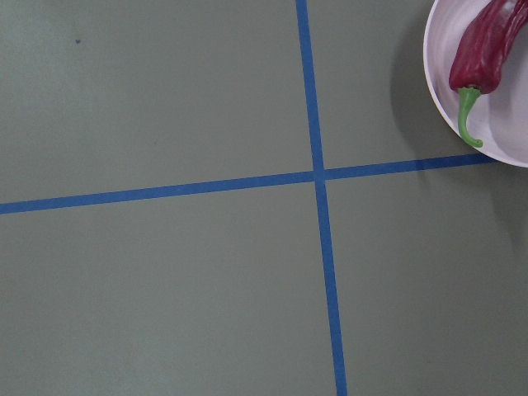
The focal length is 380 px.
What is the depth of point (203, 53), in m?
0.367
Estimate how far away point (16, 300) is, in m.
0.377
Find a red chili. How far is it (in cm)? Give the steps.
Location: (487, 41)
Edges: (455, 56), (501, 73)
Apparent size = sqrt((501 - 455)^2 + (73 - 56)^2) = 49 px
Physical size ≈ 3.9 cm
Distance = focal length * physical size / apparent size = 380 * 3.9 / 49 = 30.2 cm
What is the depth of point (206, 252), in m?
0.367
